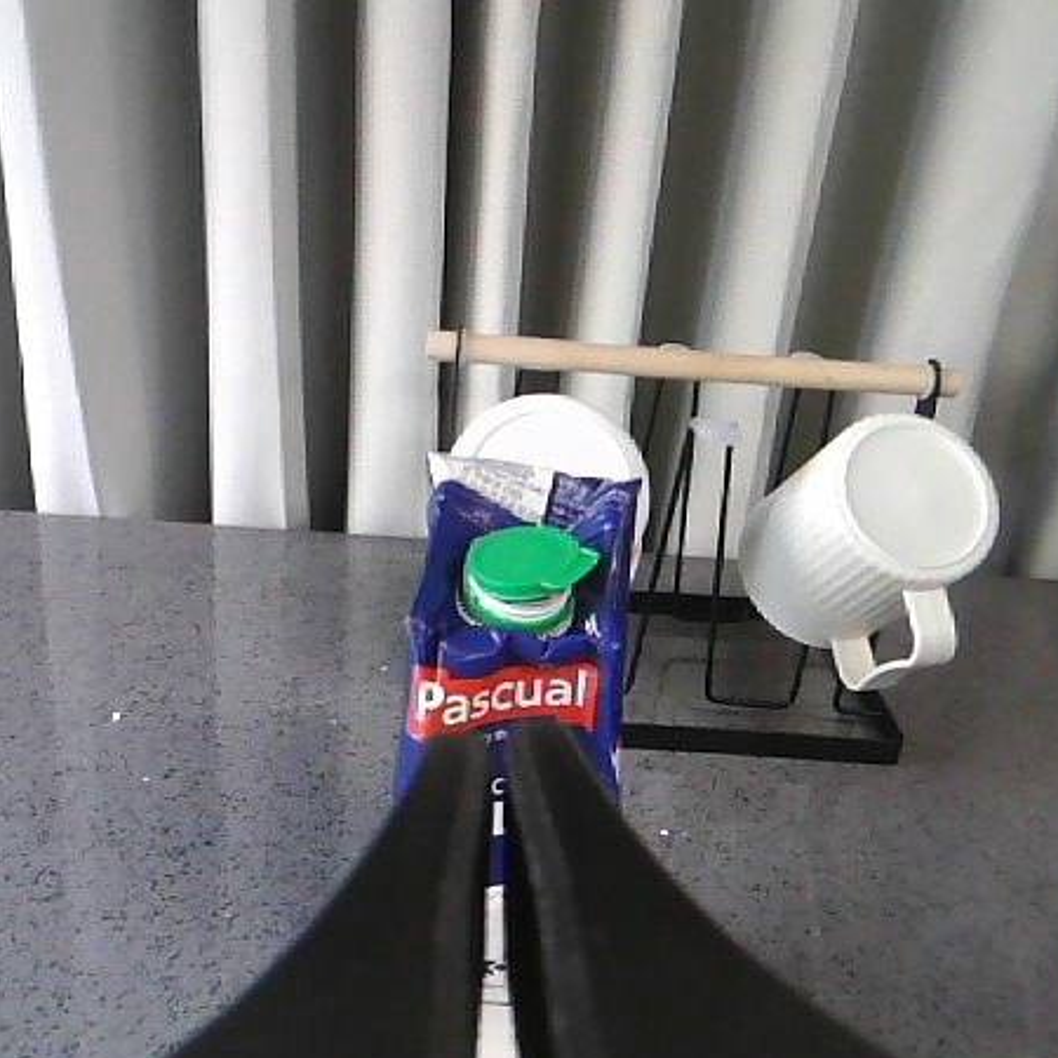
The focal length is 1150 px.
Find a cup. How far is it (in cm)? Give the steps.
Pixel: (885, 518)
Opposite edges: (788, 635), (985, 470)
Span in pixels = sqrt((985 - 788)^2 + (635 - 470)^2) = 257 px
Actual span: about 11.5 cm
Depth = focal length * actual span / span in pixels = 1150 * 11.5 / 257 = 51.5 cm
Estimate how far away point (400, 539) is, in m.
0.716
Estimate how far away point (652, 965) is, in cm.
7.2
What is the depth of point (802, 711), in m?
0.580
